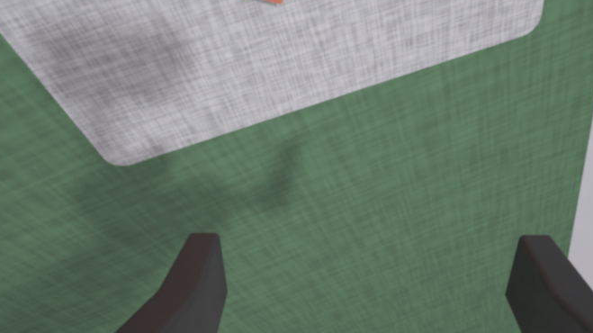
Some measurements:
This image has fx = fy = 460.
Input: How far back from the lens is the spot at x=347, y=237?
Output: Roughly 17.1 inches from the viewpoint.
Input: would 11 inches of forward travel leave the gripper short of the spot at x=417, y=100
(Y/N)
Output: N.
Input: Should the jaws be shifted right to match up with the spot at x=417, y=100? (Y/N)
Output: Y.
